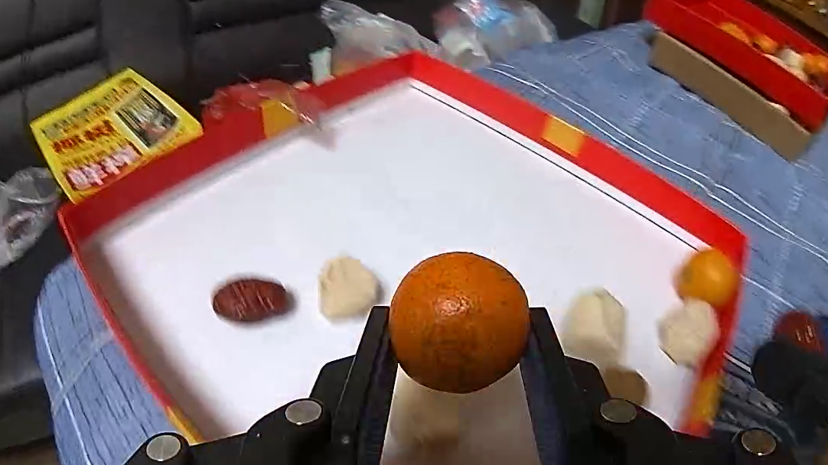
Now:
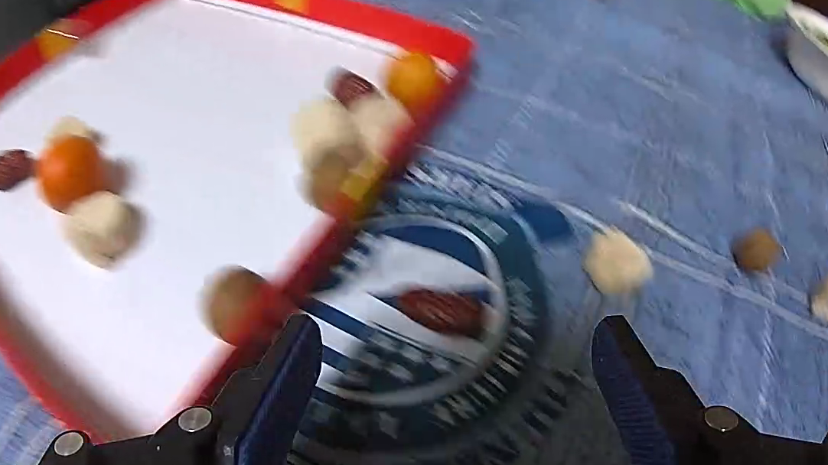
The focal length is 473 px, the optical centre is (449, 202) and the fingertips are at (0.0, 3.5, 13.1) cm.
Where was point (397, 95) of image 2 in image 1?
[706, 299]
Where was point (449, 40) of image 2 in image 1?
[731, 234]
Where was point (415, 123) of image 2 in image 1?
[721, 332]
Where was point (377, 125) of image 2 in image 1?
[700, 335]
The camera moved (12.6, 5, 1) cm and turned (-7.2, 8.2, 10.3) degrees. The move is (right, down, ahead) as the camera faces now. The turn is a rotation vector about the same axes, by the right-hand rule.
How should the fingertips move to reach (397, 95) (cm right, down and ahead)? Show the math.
In image 1: (706, 299)
Lens distortion: too large to triangulate
Depth by eye ≈ 22.7 cm
Right of the camera = (x − centre x) × depth / focal length = (397 − 449) × 22.7 / 473 = -2.5 cm
Down from the camera = (y − centre y) × depth / focal length = (95 − 202) × 22.7 / 473 = -5.1 cm
Offset = (right, down, depth) − fingertips = (-2.5, -5.1, 22.7) − (0.0, 3.5, 13.1) = (-2.5, -8.6, 9.6) cm
Would closing now pinch that exact spot? no
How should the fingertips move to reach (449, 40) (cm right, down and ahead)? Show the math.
In image 1: (731, 234)
Lens distortion: too large to triangulate
Depth by eye ≈ 26.2 cm
Right of the camera ≈ 0.0 cm
Down from the camera ≈ -9.4 cm
Offset = (right, down, depth) − fingertips = (0.0, -9.4, 26.2) − (0.0, 3.5, 13.1) = (0.0, -12.9, 13.1) cm
Would closing now pinch that exact spot? no
